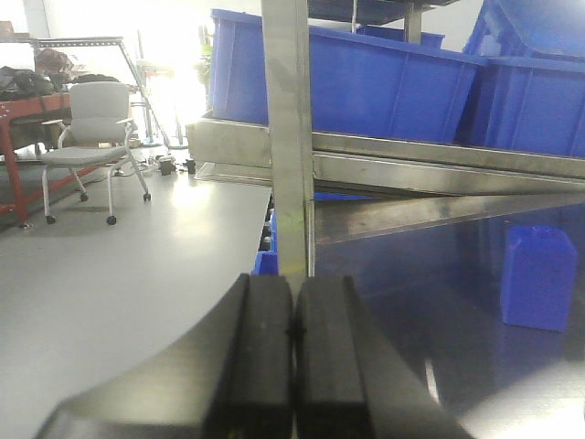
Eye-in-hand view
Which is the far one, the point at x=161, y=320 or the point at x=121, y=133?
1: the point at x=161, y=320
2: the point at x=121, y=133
2
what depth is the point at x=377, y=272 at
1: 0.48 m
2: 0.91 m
1
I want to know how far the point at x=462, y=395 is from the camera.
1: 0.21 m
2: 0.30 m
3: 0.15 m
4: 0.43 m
2
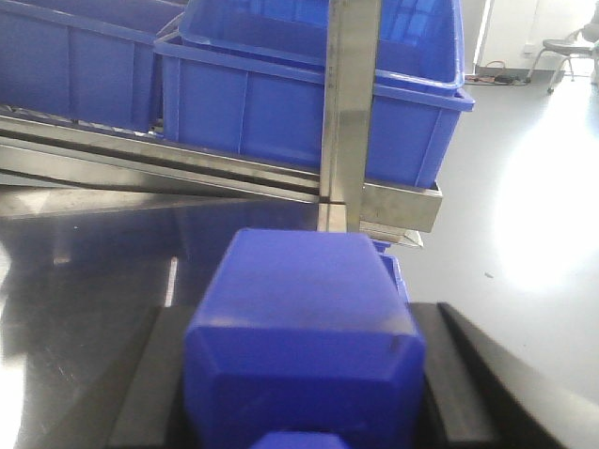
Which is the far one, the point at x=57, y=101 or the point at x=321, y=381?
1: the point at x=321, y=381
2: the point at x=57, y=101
2
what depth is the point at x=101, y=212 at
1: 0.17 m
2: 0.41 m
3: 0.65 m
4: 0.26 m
3
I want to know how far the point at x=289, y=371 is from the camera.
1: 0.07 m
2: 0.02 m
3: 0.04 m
1
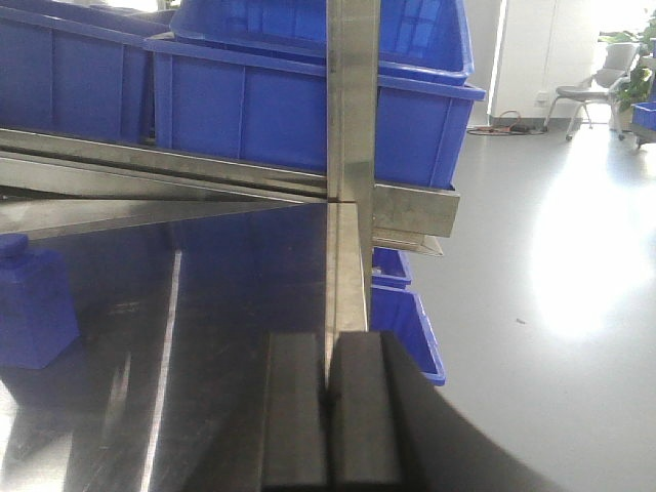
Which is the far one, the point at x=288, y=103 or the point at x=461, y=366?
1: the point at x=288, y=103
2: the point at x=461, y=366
2
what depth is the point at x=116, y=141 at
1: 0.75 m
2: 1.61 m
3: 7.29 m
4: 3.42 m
1
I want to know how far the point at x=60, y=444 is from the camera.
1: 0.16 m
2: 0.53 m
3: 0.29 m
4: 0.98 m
3
